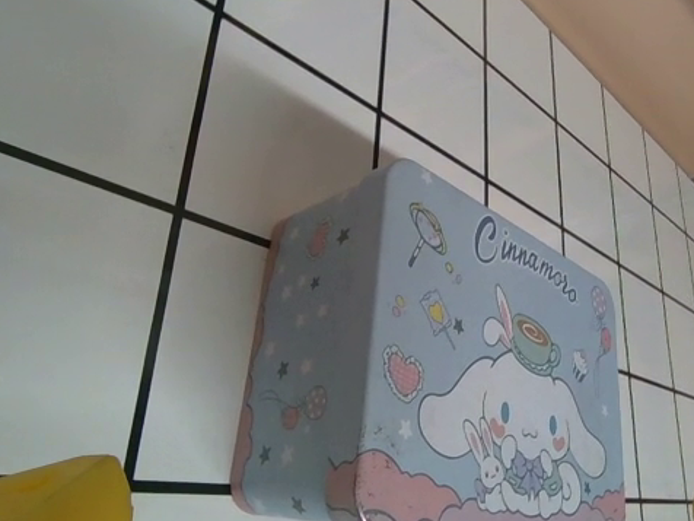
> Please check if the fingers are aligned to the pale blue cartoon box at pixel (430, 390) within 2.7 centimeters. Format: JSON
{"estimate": false}
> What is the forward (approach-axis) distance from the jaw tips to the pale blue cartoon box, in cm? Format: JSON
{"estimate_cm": 8.8}
